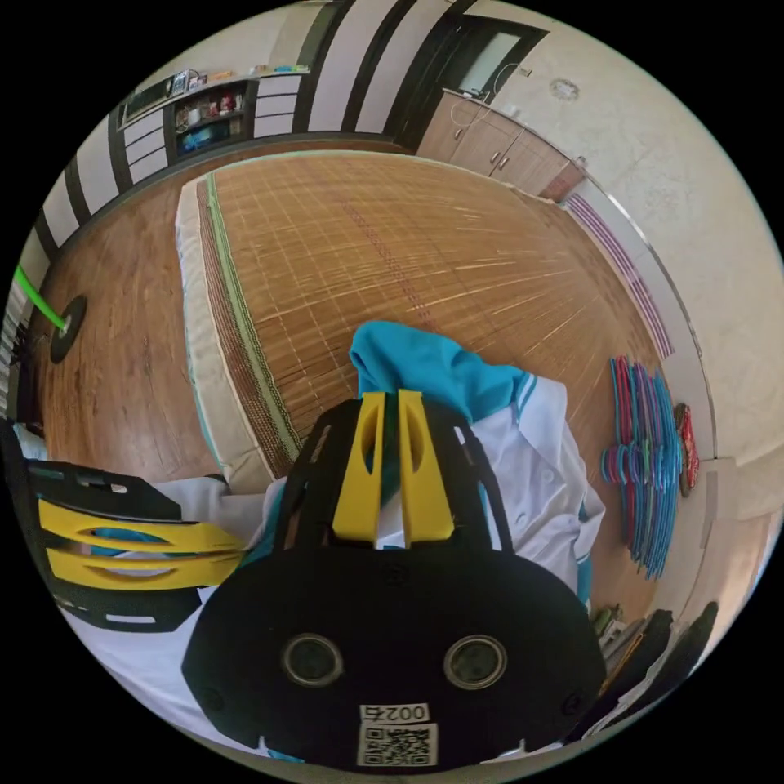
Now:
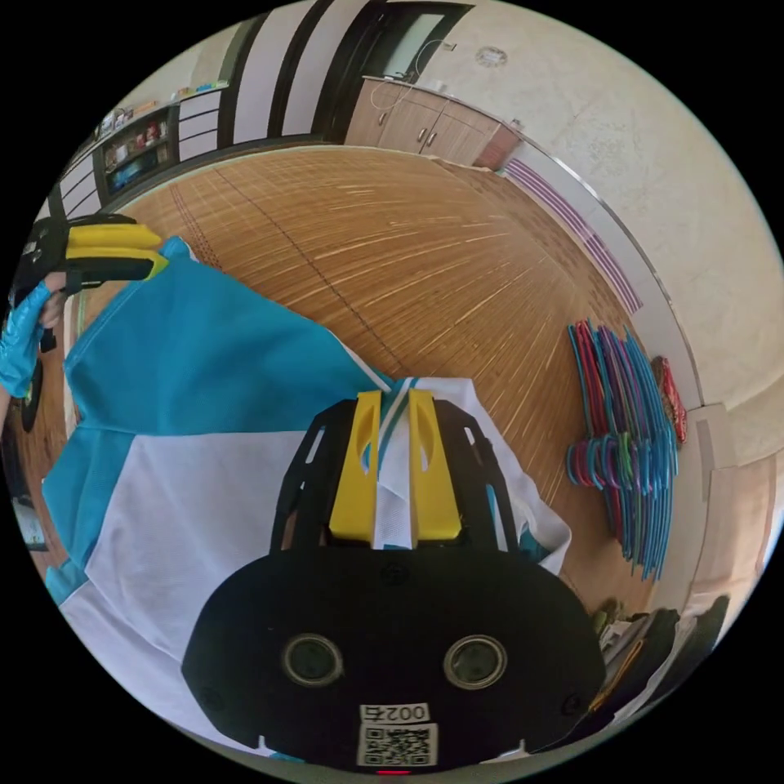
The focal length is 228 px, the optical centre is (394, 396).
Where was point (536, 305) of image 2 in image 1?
[589, 337]
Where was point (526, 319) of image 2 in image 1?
[582, 347]
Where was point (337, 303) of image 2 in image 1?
[474, 308]
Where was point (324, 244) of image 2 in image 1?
[457, 259]
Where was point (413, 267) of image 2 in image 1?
[515, 292]
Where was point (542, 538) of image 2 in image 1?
[585, 508]
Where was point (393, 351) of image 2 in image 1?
[509, 351]
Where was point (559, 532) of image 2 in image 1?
[597, 504]
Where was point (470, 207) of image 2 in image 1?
[543, 243]
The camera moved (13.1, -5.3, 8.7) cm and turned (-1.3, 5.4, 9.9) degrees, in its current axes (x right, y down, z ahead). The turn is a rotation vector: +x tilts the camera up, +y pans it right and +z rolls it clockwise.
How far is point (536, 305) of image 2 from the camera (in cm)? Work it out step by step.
Same point in image 1: (589, 337)
Lens distortion: too large to triangulate
Estimated depth ≈ 41.7 cm
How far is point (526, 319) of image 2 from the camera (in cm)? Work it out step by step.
Same point in image 1: (582, 347)
Lens distortion: too large to triangulate
Estimated depth ≈ 37.5 cm
